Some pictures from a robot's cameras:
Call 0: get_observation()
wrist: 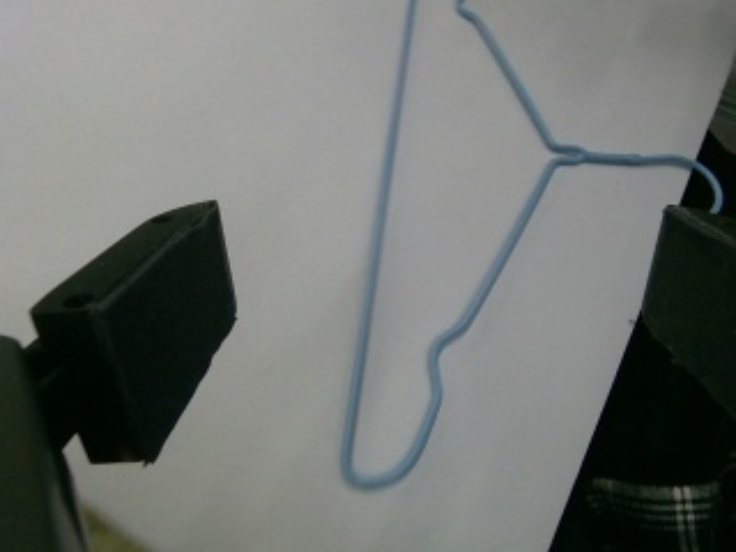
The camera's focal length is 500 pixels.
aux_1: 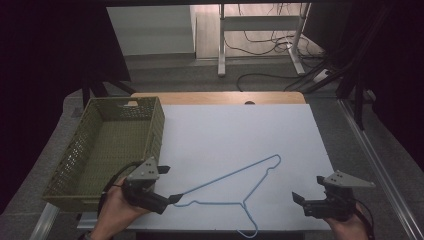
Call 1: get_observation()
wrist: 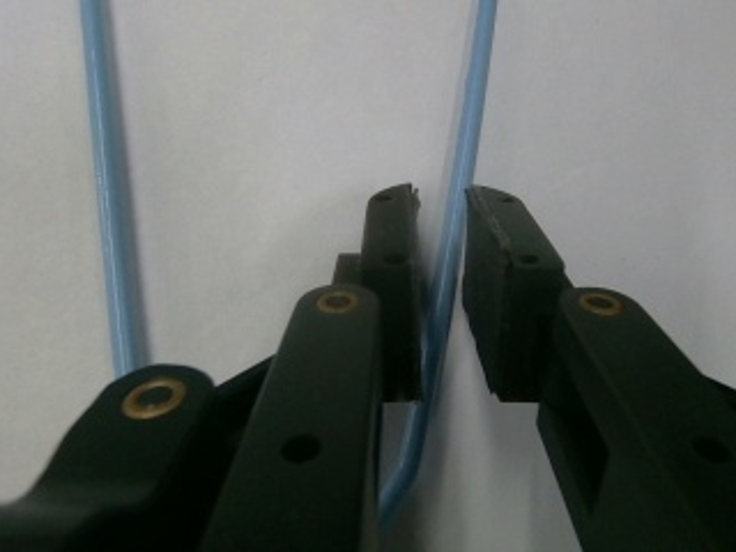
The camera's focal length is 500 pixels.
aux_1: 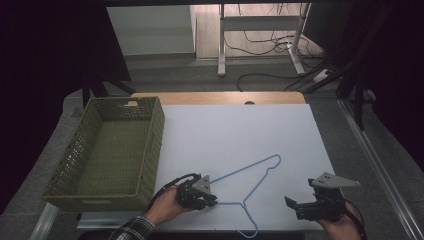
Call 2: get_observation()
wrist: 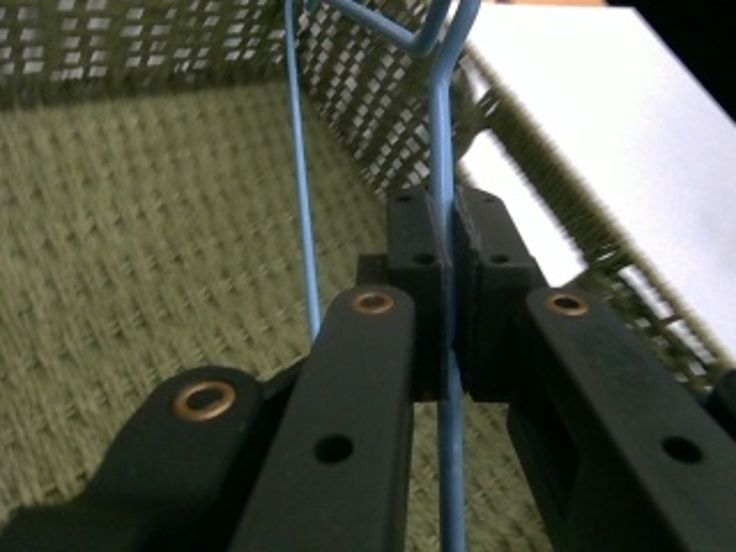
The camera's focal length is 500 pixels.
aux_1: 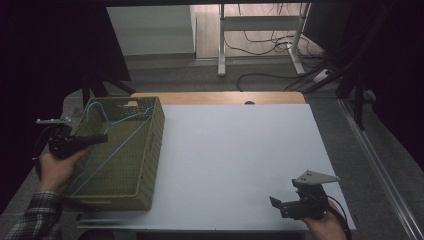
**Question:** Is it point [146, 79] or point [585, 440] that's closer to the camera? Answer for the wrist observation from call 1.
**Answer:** Point [585, 440]

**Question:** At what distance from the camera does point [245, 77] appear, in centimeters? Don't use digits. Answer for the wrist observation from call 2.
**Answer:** Thirty-one centimetres

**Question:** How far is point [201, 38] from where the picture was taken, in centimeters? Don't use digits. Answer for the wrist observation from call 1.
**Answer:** Thirteen centimetres

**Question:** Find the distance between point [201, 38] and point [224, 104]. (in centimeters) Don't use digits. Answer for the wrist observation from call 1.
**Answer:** Two centimetres

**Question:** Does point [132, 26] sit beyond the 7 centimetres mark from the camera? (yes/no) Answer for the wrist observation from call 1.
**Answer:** Yes

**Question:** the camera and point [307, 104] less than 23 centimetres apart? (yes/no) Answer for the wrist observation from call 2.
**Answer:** No

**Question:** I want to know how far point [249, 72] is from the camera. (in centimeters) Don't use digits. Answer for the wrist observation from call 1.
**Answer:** Twelve centimetres

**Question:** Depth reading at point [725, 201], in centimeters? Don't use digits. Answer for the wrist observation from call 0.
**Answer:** Thirty-six centimetres

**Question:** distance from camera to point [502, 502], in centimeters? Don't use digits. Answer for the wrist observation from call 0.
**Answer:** Twenty-one centimetres

